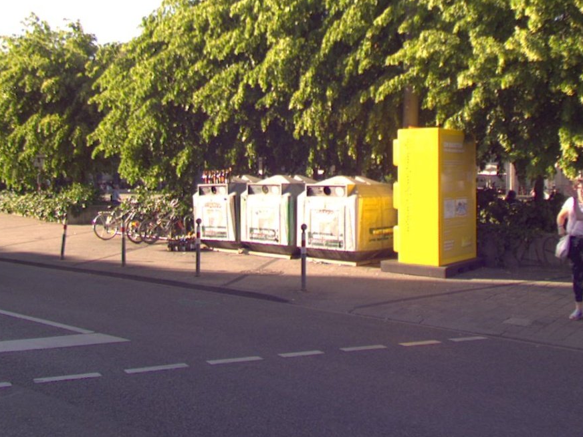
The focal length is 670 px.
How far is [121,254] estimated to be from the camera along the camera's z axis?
1523 centimetres

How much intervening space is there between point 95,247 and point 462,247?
9.19 m

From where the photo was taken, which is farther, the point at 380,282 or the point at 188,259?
the point at 188,259

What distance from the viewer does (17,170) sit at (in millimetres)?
26689

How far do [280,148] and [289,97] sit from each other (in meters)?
2.44

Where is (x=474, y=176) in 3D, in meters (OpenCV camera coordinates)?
(3.29, -0.75, 12.13)

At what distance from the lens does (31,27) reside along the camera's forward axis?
2748cm

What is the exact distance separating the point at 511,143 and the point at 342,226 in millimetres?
3260

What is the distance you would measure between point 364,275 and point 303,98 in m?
3.58

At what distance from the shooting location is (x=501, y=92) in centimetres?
1097

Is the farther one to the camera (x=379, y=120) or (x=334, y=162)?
(x=334, y=162)

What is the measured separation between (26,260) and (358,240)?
280 inches

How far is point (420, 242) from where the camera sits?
1134 centimetres

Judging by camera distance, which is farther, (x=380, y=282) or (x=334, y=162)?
(x=334, y=162)

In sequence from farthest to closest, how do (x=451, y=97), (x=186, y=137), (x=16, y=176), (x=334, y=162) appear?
(x=16, y=176) → (x=186, y=137) → (x=334, y=162) → (x=451, y=97)

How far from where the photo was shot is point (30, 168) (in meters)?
26.8

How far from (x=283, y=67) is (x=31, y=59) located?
626 inches

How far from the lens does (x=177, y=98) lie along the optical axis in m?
16.3

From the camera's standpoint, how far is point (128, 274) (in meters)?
12.0

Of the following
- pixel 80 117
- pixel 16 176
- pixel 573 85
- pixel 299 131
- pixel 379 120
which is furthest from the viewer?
pixel 16 176

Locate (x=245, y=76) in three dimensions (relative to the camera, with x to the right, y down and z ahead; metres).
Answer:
(-1.07, -3.13, 14.93)

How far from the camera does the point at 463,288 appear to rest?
421 inches

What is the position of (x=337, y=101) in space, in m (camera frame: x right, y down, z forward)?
(0.91, -2.28, 13.23)
